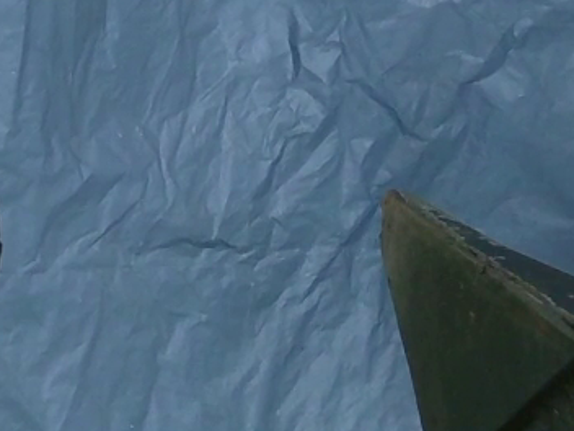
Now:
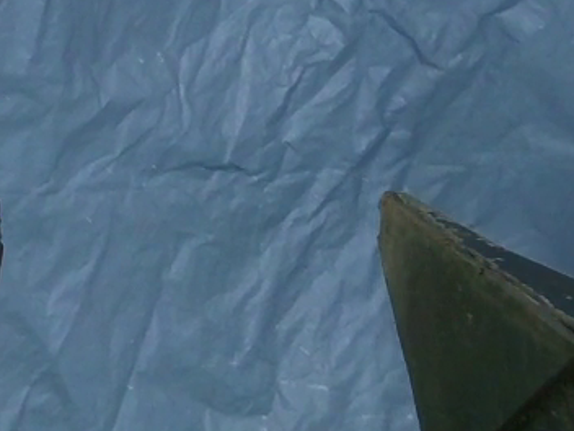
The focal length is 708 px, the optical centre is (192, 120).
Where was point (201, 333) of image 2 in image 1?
[201, 418]
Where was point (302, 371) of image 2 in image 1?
out of view
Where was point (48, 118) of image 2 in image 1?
[29, 193]
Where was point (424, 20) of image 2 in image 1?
[403, 89]
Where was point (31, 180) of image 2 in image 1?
[17, 259]
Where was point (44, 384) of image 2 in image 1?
out of view
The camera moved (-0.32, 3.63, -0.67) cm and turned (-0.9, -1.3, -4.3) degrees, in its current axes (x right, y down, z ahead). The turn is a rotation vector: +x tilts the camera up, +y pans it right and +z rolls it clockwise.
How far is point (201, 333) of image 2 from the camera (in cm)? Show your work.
Match in image 1: (201, 418)
Lens distortion: small
With the camera's turn undone = (201, 418) rotated by (0.9, 1.3, 4.3) degrees = (195, 405)
Shift in y = 405 - 333 = 72 px
Pixels from centre = 405 - 120 = 285 px
Depth = (focal length * move down - pixels from centre * move ahead) / shift = (708 * 3.63 - 285 * (-0.67)) / 72 = (2570.04 - (-190.95)) / 72 = 2760.99 / 72 = 38.3 cm
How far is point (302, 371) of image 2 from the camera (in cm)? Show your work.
Match in image 1: out of view, so can't triangulate
Depth: about 33.8 cm
